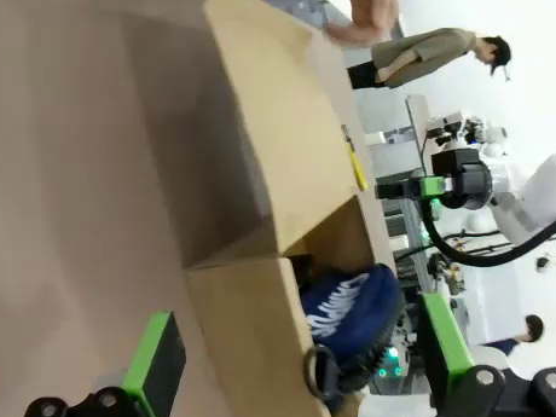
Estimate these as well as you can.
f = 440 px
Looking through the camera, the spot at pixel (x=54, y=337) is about 21.2 cm away.
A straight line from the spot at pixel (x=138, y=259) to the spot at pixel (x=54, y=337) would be 8.8 cm long.
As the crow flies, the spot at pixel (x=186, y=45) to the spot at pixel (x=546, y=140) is 384.2 cm.
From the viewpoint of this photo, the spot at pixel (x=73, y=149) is 25.1 cm away.
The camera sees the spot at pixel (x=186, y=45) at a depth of 39.0 cm.
